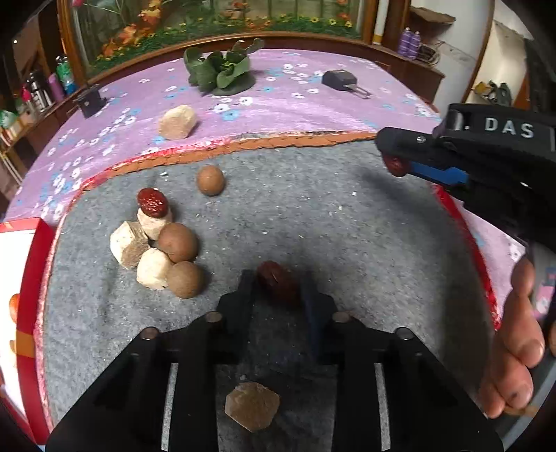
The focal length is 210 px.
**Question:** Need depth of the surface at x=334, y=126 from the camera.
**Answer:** Roughly 228mm.

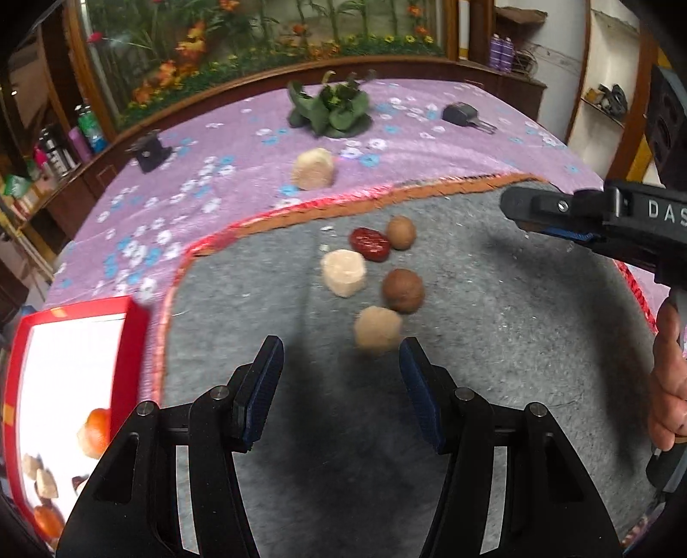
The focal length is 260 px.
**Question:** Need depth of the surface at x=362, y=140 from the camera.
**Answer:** Roughly 299mm.

